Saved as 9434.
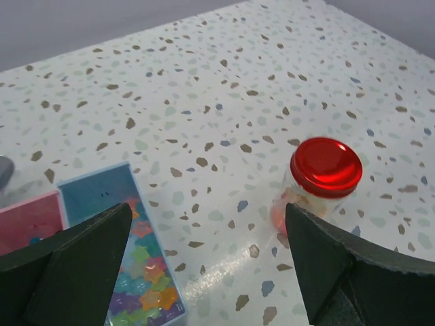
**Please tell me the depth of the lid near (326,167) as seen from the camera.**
Approx. 239 mm

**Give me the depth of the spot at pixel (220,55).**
Approx. 543 mm

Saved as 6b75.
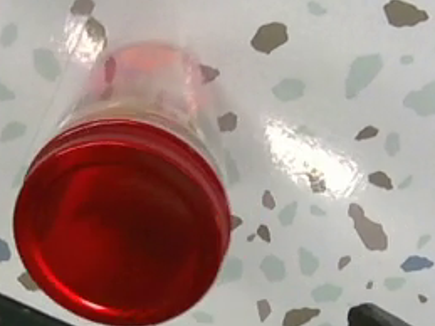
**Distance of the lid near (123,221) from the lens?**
Approx. 186 mm

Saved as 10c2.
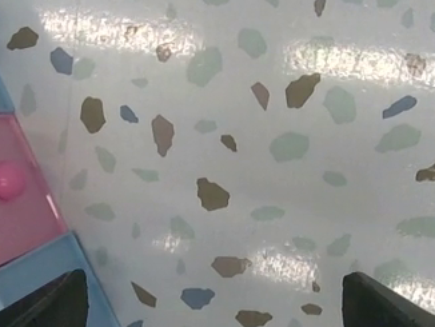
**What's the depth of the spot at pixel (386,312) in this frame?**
Approx. 108 mm

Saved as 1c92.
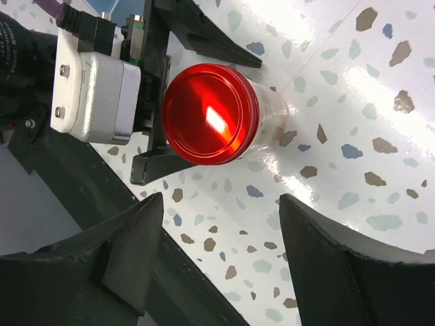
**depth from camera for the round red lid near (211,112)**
Approx. 163 mm

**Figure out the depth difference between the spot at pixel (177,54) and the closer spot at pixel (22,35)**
Approx. 133 mm

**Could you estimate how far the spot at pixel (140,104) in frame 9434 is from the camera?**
Approx. 451 mm

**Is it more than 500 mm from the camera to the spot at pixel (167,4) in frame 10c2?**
No

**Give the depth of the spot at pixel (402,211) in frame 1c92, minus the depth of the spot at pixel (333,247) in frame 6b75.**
-100 mm

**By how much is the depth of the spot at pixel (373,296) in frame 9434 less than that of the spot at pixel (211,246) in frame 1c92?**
256 mm

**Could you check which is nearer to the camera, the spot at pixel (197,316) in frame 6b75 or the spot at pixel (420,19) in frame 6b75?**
The spot at pixel (420,19) in frame 6b75

